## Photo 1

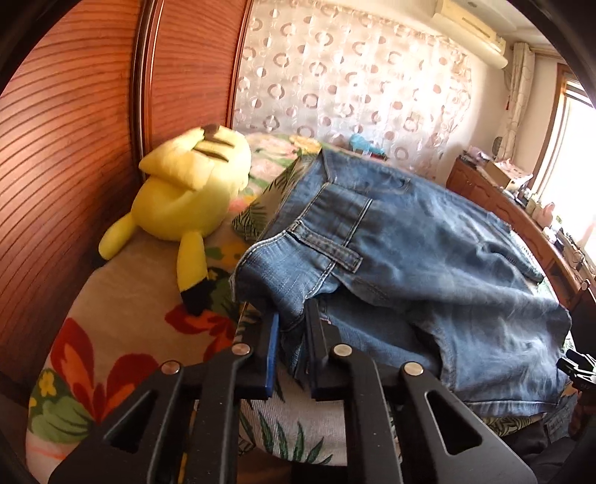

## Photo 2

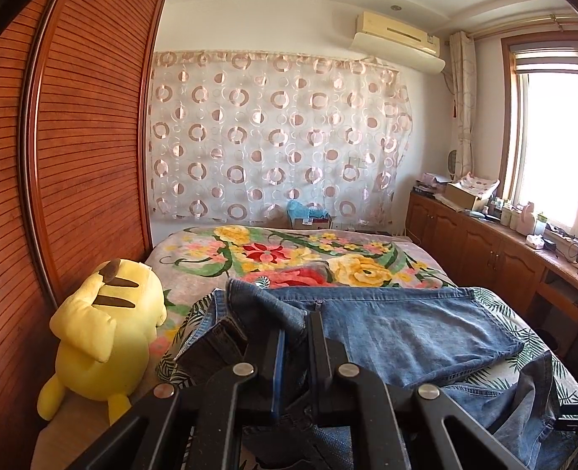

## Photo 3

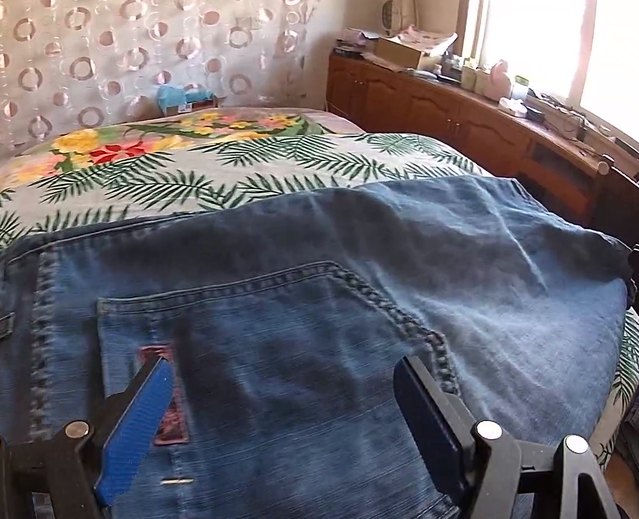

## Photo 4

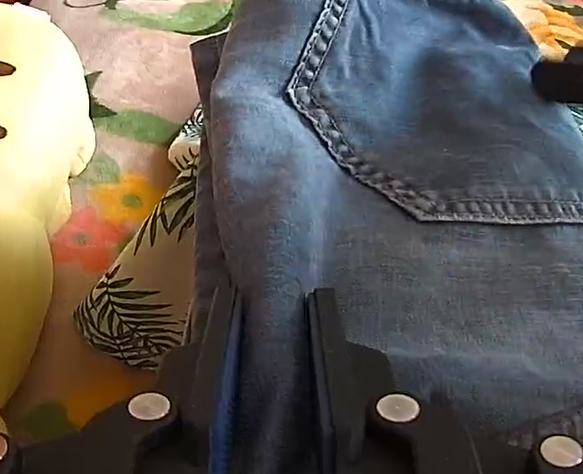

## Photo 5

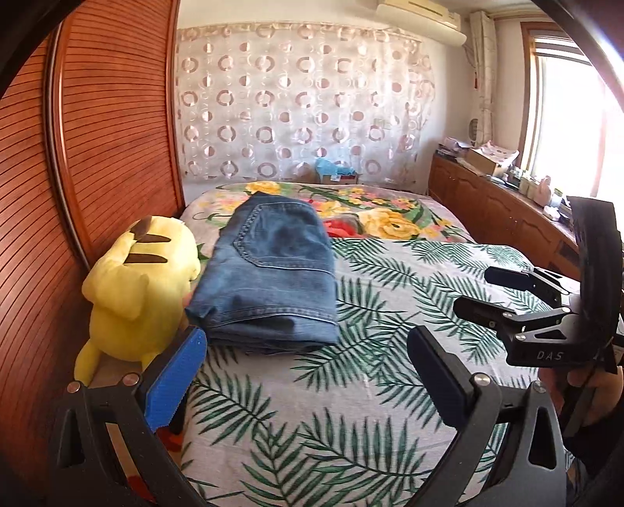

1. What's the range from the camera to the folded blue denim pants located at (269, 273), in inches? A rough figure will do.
11 in
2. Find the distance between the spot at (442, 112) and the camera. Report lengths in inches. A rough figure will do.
64 in
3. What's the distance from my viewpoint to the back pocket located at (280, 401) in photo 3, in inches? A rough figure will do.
5 in
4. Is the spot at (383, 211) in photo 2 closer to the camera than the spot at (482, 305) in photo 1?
Nope
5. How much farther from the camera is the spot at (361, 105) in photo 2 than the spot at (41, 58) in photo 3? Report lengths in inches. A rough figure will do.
31 in
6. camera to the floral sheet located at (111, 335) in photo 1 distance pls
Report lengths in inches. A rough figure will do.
12 in
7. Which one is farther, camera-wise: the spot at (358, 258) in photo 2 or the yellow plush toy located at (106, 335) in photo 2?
The spot at (358, 258) in photo 2
